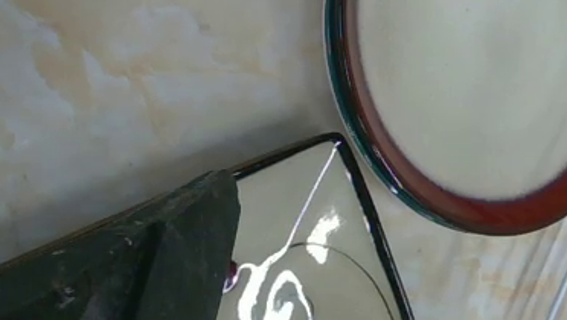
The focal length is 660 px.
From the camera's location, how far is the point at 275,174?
0.279 m

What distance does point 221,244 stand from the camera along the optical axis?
0.481 feet

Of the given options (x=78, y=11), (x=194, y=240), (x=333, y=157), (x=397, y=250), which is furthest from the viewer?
(x=397, y=250)

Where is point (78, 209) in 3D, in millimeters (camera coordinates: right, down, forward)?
(-75, 18, 270)

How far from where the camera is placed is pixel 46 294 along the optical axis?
0.088m

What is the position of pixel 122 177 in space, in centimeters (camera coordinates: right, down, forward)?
(-6.0, 0.6, 27.5)

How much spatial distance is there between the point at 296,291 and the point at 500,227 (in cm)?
10.3

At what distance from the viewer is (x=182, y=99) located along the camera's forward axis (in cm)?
28.3

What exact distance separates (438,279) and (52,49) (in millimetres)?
209

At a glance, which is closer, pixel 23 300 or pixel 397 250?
pixel 23 300

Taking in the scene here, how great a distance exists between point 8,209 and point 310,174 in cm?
11.1

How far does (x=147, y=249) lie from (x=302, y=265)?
18.9 centimetres

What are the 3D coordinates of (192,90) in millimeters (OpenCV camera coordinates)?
(-36, -29, 284)

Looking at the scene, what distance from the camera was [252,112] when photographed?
0.294m

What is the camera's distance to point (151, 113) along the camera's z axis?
0.914 ft

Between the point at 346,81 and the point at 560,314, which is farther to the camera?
the point at 560,314

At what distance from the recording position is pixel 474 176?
0.326m

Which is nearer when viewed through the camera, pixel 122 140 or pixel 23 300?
pixel 23 300

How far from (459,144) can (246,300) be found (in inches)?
5.21

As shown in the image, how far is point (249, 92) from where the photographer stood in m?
0.293

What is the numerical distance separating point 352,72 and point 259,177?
0.057m

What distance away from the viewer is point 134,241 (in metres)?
0.107

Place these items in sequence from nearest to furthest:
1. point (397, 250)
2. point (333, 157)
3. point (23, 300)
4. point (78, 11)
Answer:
point (23, 300) < point (78, 11) < point (333, 157) < point (397, 250)
